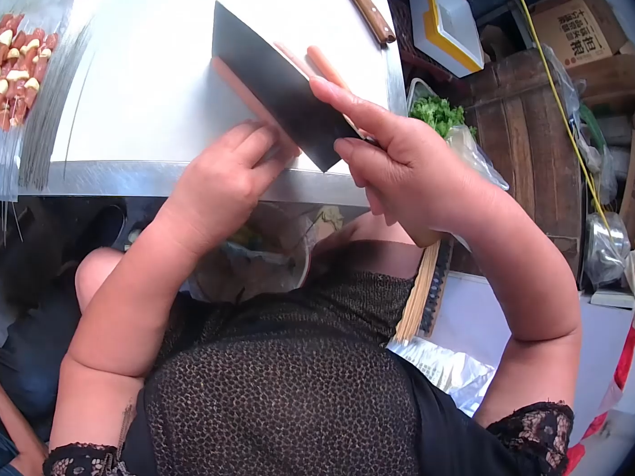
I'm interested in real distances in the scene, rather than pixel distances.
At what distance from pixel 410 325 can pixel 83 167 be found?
2.794 feet

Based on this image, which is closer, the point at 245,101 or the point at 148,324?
the point at 148,324

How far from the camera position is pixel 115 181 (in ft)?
0.738

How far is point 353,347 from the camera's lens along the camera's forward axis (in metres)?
0.252

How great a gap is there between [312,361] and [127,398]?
18.0 cm

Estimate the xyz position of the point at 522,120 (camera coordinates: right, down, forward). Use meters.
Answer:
(0.731, -0.378, 0.695)

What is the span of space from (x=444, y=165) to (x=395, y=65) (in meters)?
0.302

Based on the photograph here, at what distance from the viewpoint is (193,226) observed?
8.69 inches

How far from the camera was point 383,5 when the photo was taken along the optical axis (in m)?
0.356

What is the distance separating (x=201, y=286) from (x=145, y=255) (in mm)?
323

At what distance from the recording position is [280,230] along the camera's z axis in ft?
2.174

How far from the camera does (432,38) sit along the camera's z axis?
624mm

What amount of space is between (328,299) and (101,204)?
679 millimetres

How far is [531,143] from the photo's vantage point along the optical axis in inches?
26.90

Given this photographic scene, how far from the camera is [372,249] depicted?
47.7cm

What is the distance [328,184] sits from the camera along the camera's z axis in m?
0.322

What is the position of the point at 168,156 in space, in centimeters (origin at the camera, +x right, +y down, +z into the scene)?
(-15.1, -8.3, 24.6)

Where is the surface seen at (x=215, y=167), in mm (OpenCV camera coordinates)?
(-84, -59, 215)

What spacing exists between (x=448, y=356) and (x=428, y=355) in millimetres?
70
